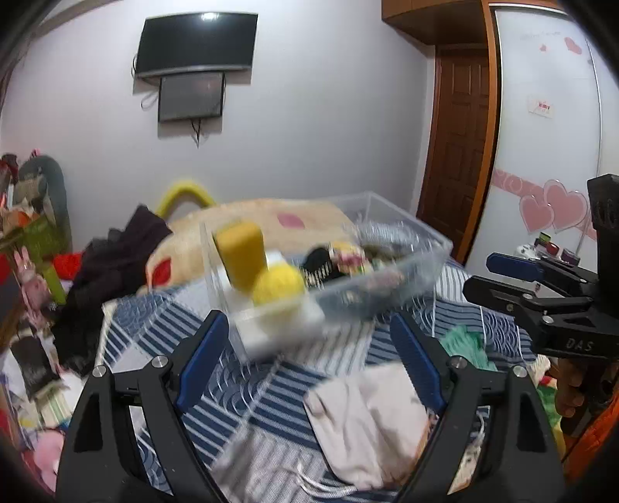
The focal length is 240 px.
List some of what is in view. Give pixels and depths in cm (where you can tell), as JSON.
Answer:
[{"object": "beige cloth pouch", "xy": [368, 418], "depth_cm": 13.3}, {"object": "yellow ball", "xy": [279, 286], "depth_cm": 17.7}, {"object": "beige blanket", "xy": [271, 221]}, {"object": "clear plastic bin", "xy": [418, 267]}, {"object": "yellow sponge block", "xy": [242, 255], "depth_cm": 19.1}, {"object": "wooden door", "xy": [457, 147], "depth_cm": 166.4}]

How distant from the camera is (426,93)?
5.761 feet

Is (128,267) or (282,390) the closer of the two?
(282,390)

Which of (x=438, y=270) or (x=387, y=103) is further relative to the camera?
(x=387, y=103)

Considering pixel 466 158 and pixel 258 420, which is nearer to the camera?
pixel 258 420

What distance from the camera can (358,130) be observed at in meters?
1.67

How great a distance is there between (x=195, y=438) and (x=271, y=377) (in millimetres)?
91

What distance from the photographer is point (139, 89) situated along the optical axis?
0.88 m

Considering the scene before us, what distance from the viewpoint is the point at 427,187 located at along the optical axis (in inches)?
81.66

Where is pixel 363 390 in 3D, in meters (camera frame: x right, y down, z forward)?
(0.041, 0.108, 0.156)

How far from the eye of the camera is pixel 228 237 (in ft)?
0.61

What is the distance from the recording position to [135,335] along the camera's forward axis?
0.20m

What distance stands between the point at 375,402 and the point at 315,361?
0.07m

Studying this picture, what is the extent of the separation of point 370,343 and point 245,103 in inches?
59.22

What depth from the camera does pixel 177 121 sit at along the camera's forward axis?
1104 mm

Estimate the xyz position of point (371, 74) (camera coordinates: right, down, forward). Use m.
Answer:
(0.489, -1.394, 1.466)

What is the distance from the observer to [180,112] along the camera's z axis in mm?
1034

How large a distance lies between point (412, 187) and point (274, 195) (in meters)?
1.46
